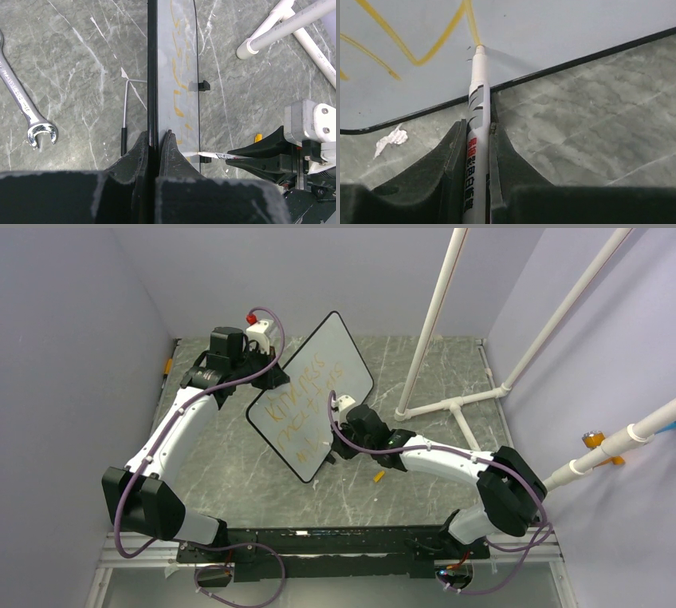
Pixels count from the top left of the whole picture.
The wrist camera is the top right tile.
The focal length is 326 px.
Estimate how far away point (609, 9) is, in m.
0.172
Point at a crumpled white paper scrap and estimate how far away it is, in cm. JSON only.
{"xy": [390, 138], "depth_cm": 25.1}
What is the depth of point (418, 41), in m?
0.169
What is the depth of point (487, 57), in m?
0.188
